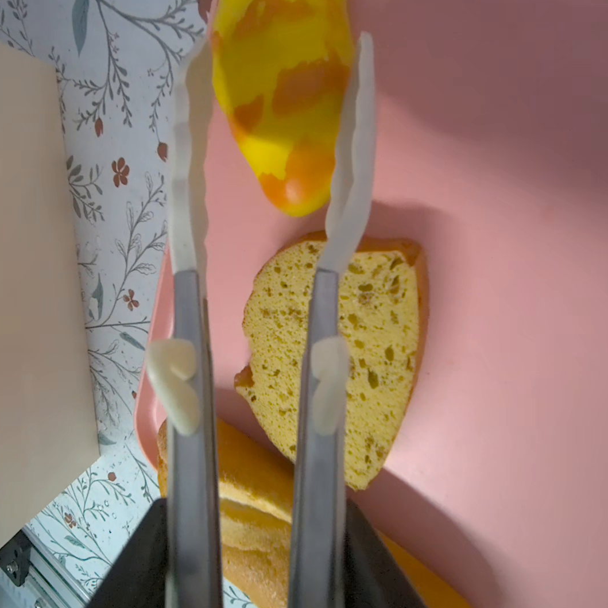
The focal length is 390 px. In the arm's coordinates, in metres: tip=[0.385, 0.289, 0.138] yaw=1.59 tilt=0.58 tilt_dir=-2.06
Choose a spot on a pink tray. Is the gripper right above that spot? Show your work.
Pink tray: pixel (595, 178)
Where the gripper would land: (252, 522)
Error right in the image ≈ 0.078 m
Error up in the image ≈ 0.082 m
Image right, in the arm's axes = (cos(yaw), sin(yaw)) = (cos(1.59), sin(1.59)) = (-0.019, 1.000)
Image up, in the arm's axes = (-sin(yaw), cos(yaw)) = (-1.000, -0.019)
Move = error right × image right + error up × image up = 0.078 × (-0.019, 1.000) + 0.082 × (-1.000, -0.019) = (-0.083, 0.076) m
Target = tip + move = (0.385, 0.289) + (-0.083, 0.076) = (0.302, 0.365) m
Length of the move = √((-0.083)² + 0.076²) = 0.113 m
Lined up (within 0.02 m)? 0.113 ≥ 0.02, so no
